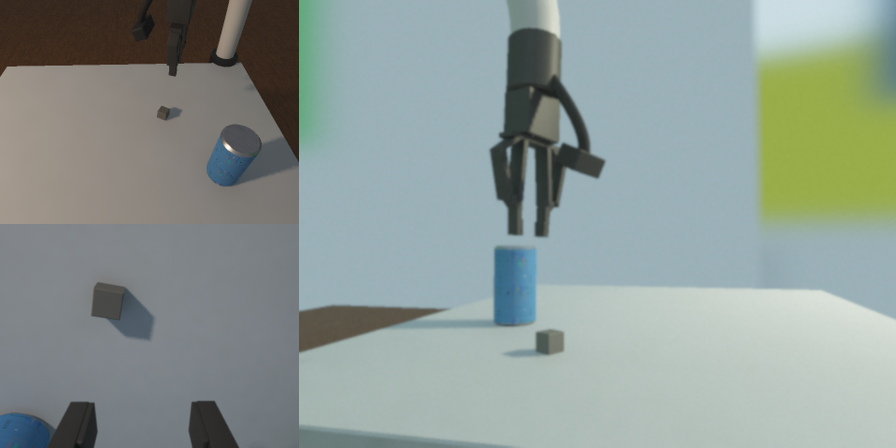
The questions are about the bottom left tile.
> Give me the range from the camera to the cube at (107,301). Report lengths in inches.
7.2 in
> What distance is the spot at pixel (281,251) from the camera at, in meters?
0.198 m
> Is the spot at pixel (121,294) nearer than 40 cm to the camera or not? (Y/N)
Y
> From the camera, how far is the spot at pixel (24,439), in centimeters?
22.4 cm
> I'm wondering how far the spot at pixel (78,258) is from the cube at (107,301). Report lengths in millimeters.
46 mm
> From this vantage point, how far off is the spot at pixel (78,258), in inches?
7.5 in
